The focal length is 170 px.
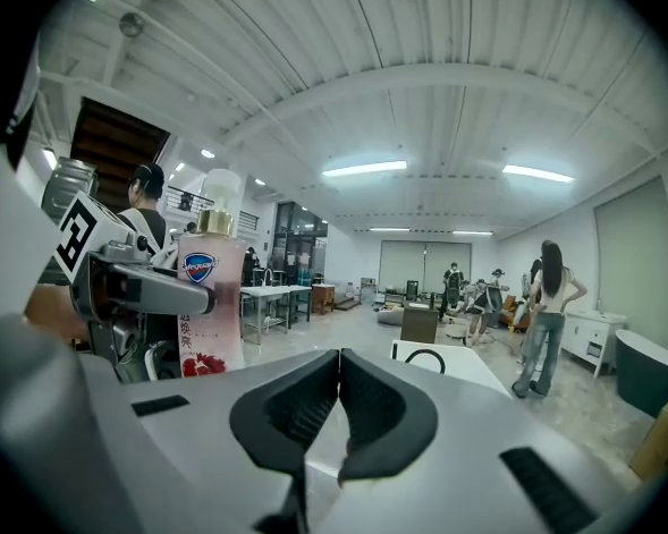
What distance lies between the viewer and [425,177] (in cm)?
246.7

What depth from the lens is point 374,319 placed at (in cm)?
424.6

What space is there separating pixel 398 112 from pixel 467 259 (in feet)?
15.528

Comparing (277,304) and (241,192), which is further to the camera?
(277,304)

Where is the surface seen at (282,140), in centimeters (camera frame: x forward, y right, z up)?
(195.3, -71.3, 171.2)

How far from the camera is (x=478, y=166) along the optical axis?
180.9cm

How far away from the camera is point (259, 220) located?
6.345 m

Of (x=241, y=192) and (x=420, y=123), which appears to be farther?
(x=241, y=192)

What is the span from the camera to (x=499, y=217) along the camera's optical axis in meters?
3.164

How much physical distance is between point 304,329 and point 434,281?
406.7 centimetres

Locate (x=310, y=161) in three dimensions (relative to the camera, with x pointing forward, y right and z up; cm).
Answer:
(245.2, -39.6, 167.6)

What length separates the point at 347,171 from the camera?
2185 millimetres

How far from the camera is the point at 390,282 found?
524.5 cm

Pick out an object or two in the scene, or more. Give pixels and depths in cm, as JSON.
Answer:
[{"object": "bottle", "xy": [212, 338], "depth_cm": 13.7}]

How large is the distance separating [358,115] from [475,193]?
268.8cm

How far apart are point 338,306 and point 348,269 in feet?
4.080

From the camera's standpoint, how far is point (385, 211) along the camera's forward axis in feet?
14.126
